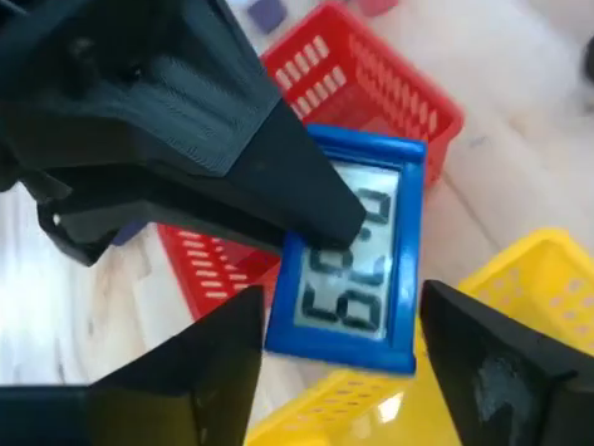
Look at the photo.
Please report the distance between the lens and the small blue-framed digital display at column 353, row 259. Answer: 102 millimetres
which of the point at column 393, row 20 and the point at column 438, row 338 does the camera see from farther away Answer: The point at column 393, row 20
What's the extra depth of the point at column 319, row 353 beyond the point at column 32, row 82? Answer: 20 millimetres
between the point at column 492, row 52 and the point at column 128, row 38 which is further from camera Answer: The point at column 492, row 52
